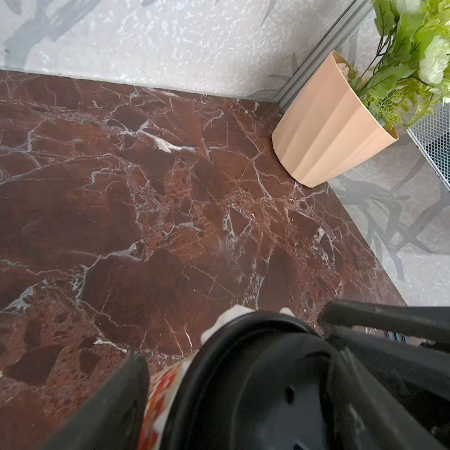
How far from the tips of my gripper is the black lid at (269, 374)?
(a) 6 cm (b) 2 cm (c) 1 cm (d) 4 cm
(b)

